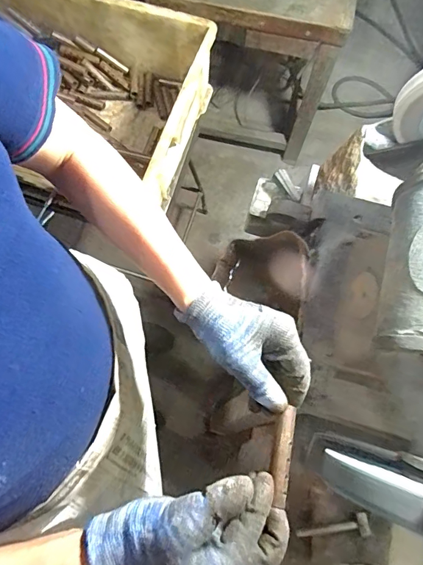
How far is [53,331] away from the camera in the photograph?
30.2cm

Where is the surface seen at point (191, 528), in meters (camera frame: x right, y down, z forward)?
(-0.014, 0.163, 0.299)

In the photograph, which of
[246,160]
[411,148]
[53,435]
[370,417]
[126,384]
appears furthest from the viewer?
[246,160]

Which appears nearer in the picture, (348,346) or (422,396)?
(422,396)

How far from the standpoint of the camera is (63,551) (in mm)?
320

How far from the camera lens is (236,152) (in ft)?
4.916

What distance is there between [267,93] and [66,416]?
5.115ft

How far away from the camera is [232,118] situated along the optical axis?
1.568 metres

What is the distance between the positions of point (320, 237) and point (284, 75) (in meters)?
1.152

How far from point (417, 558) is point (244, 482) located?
122.4 cm

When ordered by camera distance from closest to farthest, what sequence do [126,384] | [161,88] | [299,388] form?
[299,388] → [126,384] → [161,88]

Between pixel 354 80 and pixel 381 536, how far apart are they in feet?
5.215

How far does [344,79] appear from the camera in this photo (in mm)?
1648

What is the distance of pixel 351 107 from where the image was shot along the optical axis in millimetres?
1580

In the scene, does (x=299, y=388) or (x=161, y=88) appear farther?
(x=161, y=88)

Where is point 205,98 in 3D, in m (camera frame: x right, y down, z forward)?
(-0.012, -0.376, 0.799)

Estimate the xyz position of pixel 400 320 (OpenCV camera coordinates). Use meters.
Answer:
(0.172, 0.033, 0.392)

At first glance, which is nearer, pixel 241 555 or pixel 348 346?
pixel 241 555

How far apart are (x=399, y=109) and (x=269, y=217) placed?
0.936ft

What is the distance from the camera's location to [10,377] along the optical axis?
262 millimetres

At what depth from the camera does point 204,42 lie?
2.119 ft

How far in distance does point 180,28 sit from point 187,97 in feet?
0.494

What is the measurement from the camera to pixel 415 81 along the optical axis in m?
0.459
